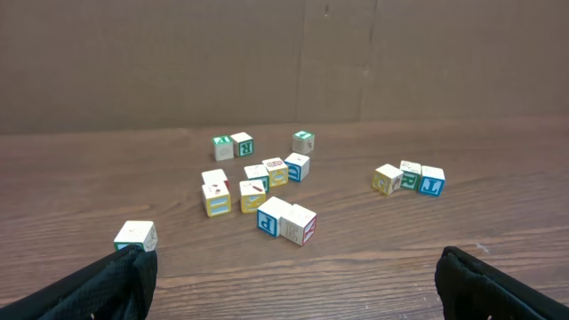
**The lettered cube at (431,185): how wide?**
The real-world width of the lettered cube at (431,185) is close to 3.1 cm.

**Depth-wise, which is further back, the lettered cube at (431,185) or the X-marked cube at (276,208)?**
From the camera's viewpoint, the farther of the lettered cube at (431,185) and the X-marked cube at (276,208) is the lettered cube.

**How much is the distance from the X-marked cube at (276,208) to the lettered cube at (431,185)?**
The lettered cube at (431,185) lies at a distance from the X-marked cube at (276,208) of about 23.7 cm.

